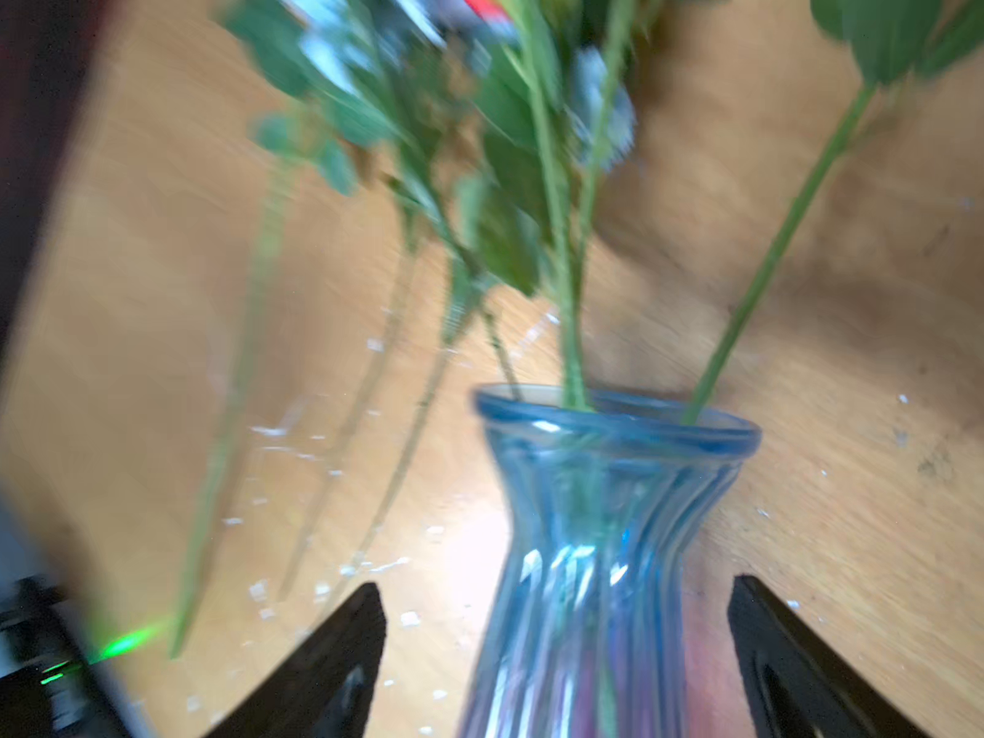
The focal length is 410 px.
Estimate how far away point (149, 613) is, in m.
0.315
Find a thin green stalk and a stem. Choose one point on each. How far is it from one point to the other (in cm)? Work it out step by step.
Thin green stalk: pixel (268, 247), depth ~ 27.2 cm
Stem: pixel (391, 334), depth ~ 24.0 cm
Difference across the image ~ 10.9 cm
Depth difference = 27.2 - 24.0 = 3.2 cm
Straight-line distance = sqrt(difference across the image**2 + depth difference**2) = sqrt(10.9**2 + 3.2**2) = 11.4 cm
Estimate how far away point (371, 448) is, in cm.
24.5
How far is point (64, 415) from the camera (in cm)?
35.1
